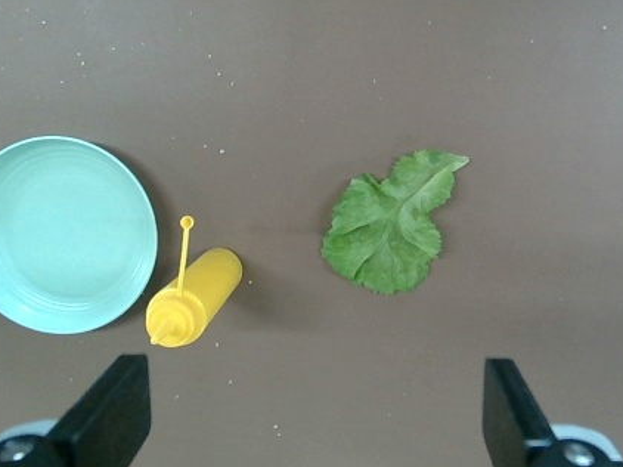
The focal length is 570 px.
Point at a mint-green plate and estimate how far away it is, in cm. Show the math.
Position in the image: (58, 235)
Opposite edges: (58, 136), (58, 333)
Apparent size = 333 − 136 = 197 px
Actual size ≈ 19.8 cm
Distance from the camera = focal length × actual size ÷ apparent size = 570 × 19.8 ÷ 197 = 57.3 cm
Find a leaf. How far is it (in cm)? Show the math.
Position in the image: (383, 238)
Opposite edges: (368, 287), (409, 156)
Apparent size = √((409 − 368)² + (287 − 156)²) = 137 px
Actual size ≈ 14.0 cm
Distance from the camera = focal length × actual size ÷ apparent size = 570 × 14.0 ÷ 137 = 58.2 cm
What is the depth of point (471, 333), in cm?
59.1
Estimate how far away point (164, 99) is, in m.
0.572
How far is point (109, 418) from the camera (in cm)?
12.6
